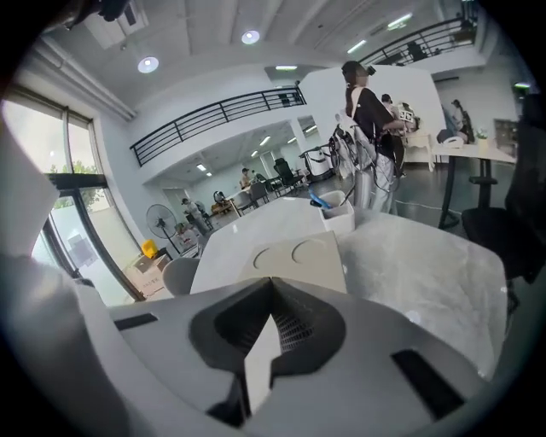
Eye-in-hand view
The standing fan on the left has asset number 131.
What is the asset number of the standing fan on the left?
Asset number 131
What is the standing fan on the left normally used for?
It is used to blow air around and keep people cool.
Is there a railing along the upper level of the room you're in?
Yes, a dark railing runs along the upper level.
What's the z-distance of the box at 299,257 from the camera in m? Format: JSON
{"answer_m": 0.28}
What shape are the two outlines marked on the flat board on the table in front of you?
Round, like circles
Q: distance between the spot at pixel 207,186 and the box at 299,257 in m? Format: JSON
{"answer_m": 6.28}
